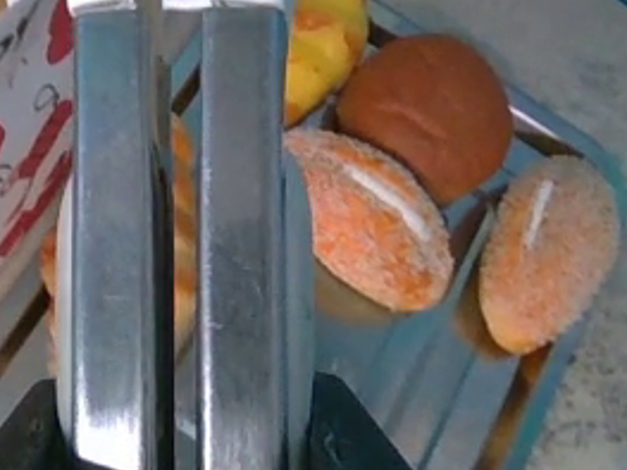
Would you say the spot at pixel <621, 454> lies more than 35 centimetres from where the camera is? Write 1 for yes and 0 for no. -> 1
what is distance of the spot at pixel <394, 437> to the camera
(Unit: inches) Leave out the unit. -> 19.5
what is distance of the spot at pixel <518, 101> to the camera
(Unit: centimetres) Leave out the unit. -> 57.1
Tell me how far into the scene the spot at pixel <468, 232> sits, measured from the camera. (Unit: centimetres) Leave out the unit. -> 53.9
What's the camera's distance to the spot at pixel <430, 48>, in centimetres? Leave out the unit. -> 51.5
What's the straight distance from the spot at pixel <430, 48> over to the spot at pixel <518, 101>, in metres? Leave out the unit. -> 0.083
